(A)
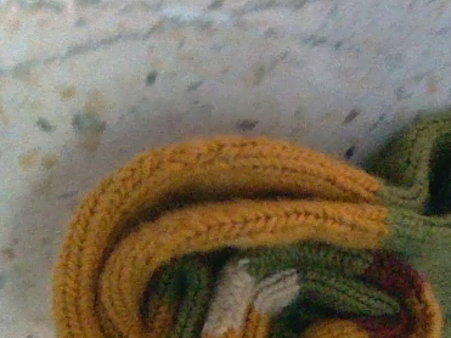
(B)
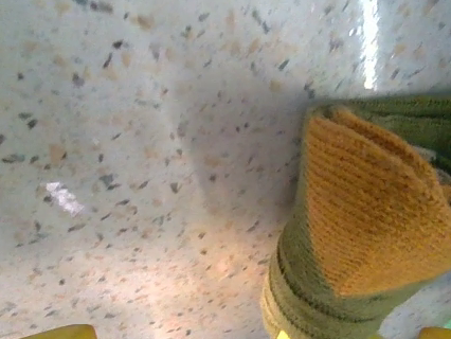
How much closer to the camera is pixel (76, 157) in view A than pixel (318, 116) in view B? 4.1 centimetres
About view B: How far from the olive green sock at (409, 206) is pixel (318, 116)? 3.2 centimetres
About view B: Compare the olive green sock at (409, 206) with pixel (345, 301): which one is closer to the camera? the olive green sock at (409, 206)
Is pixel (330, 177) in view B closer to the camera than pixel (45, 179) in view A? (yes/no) no
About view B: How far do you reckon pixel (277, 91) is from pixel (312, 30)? 1.7 centimetres
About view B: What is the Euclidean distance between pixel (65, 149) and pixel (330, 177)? 6.2 centimetres
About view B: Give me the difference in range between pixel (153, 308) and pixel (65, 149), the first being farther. 4.8 centimetres
